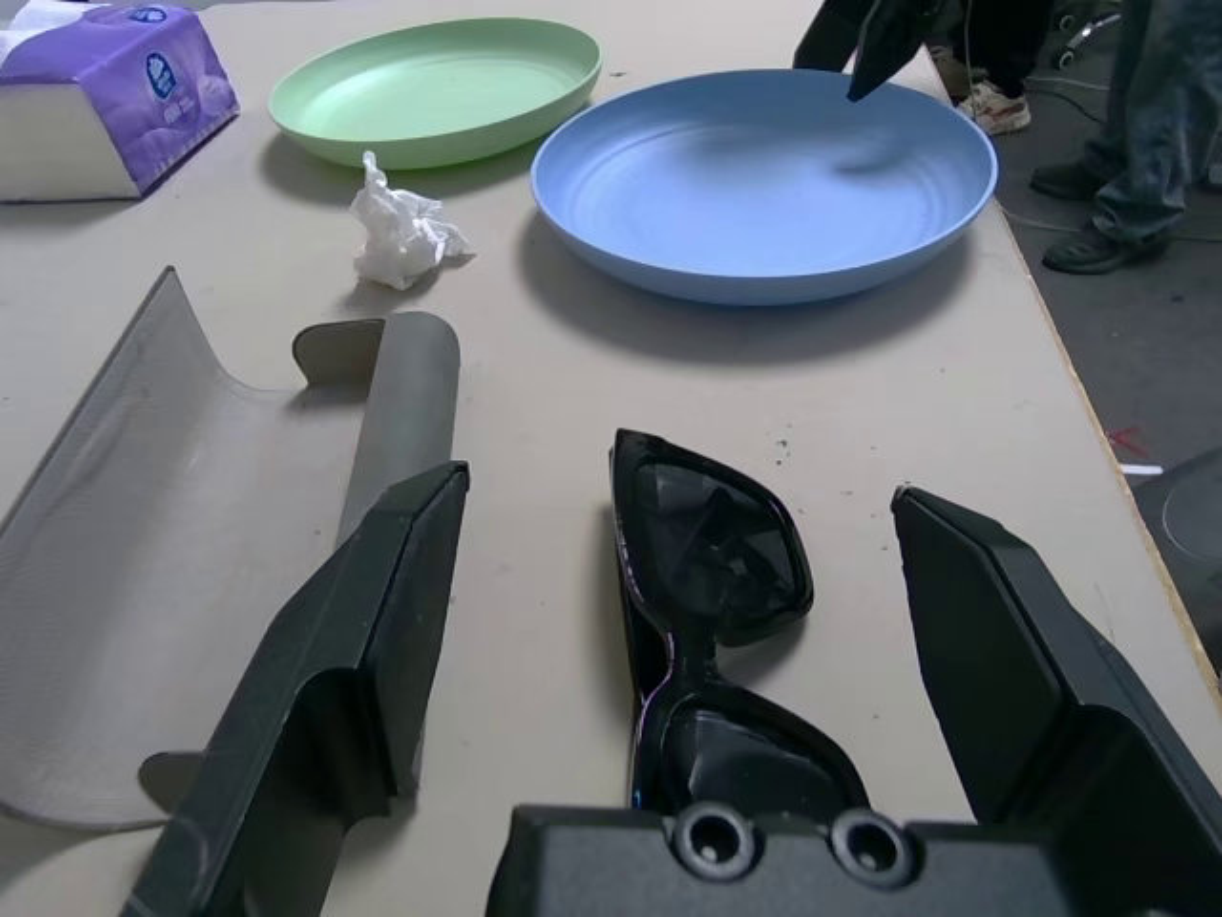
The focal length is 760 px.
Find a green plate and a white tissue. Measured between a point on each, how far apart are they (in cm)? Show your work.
Green plate: pixel (443, 94), depth ≈ 44.6 cm
White tissue: pixel (409, 239), depth ≈ 29.6 cm
Difference across the image ≈ 13.3 cm
Depth difference = 44.6 - 29.6 = 15.0 cm
Total distance = sqrt(difference across the image^2 + depth difference^2) = sqrt(13.3^2 + 15.0^2) = 20.0 cm
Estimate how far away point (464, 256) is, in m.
0.325
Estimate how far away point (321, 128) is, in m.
0.421
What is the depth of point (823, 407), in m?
0.243
